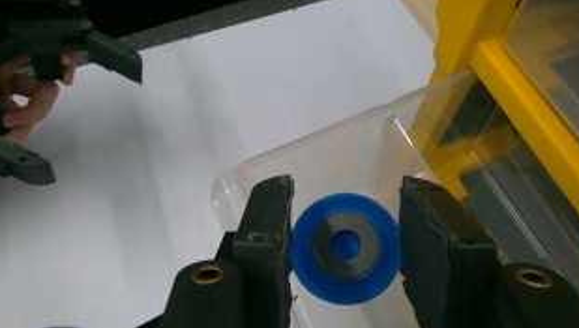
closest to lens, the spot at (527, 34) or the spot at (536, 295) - The spot at (536, 295).
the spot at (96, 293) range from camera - 32.7 centimeters.
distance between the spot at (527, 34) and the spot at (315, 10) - 36.9 centimeters.
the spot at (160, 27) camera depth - 137.9 centimeters.
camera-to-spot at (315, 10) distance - 48.3 centimeters.
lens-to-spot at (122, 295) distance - 32.6 centimeters.
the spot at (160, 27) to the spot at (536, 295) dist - 147.7 centimeters.
